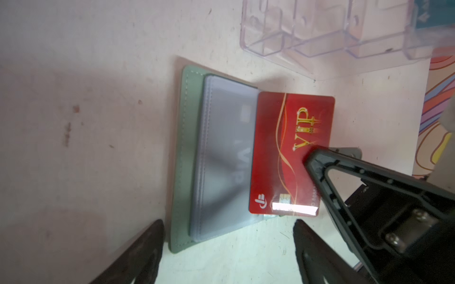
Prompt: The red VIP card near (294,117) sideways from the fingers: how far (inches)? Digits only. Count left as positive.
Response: -2.0

